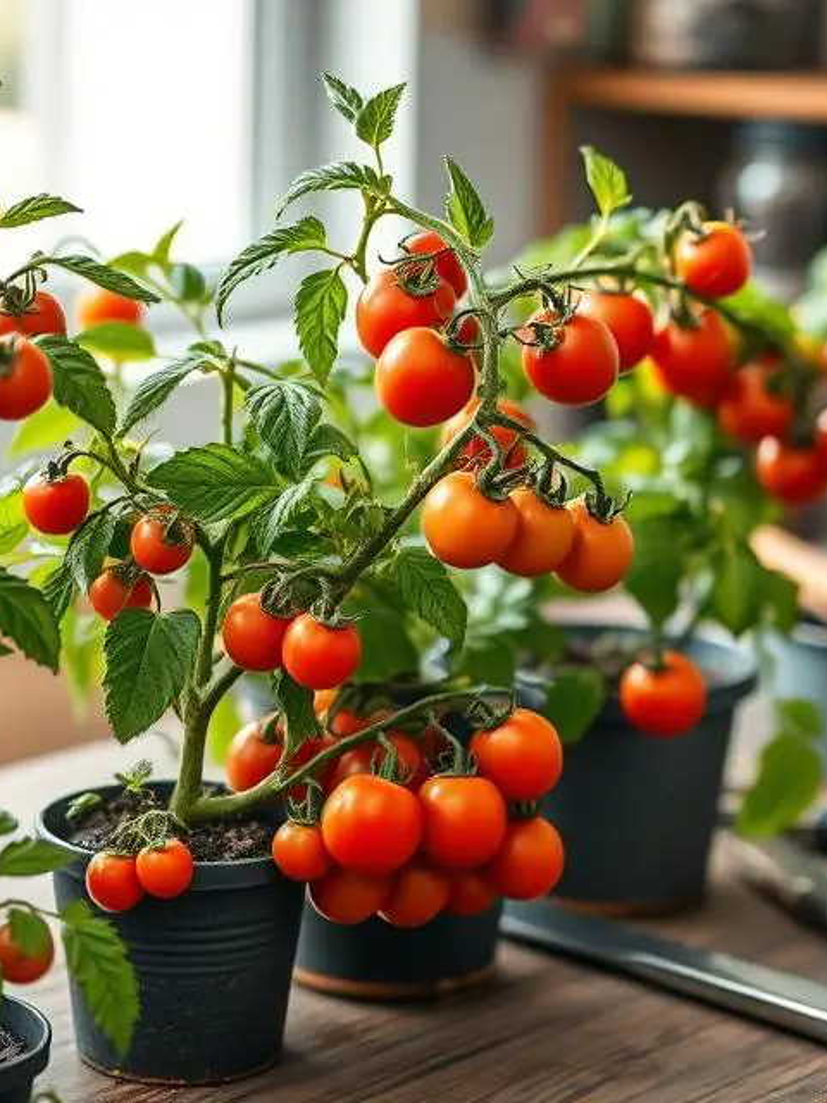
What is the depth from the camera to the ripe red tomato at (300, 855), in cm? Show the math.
Edge pixels: (300, 822), (300, 883)
True size parallel to the image plane ≈ 2.6 cm
Apparent size = 883 - 822 = 61 px
Focal length ≈ 2350 px
Distance from the camera = focal length × true size / apparent size = 2350 × 2.6 / 61 = 100.2 cm
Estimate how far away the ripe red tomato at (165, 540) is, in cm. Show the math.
Edge pixels: (161, 512), (161, 576)
True size parallel to the image plane ≈ 2.7 cm
Apparent size = 576 - 512 = 64 px
Distance from the camera = focal length × true size / apparent size = 2350 × 2.7 / 64 = 99.1 cm
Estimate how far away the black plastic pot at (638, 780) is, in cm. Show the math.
Edge pixels: (645, 628), (645, 916)
True size parallel to the image plane ≈ 16.0 cm
Apparent size = 916 - 628 = 288 px
Distance from the camera = focal length × true size / apparent size = 2350 × 16.0 / 288 = 130.6 cm
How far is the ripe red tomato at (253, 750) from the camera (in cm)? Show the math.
Edge pixels: (253, 722), (253, 787)
True size parallel to the image plane ≈ 3.1 cm
Apparent size = 787 - 722 = 65 px
Distance from the camera = focal length × true size / apparent size = 2350 × 3.1 / 65 = 112.1 cm
